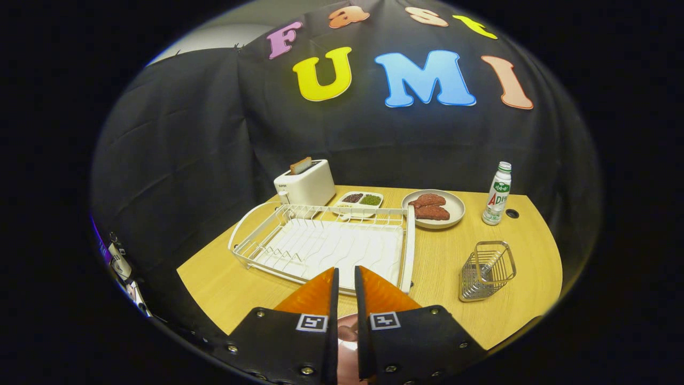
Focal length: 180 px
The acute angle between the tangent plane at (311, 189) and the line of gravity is 1°.
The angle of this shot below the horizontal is 23°.
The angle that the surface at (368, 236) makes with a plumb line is 86°.
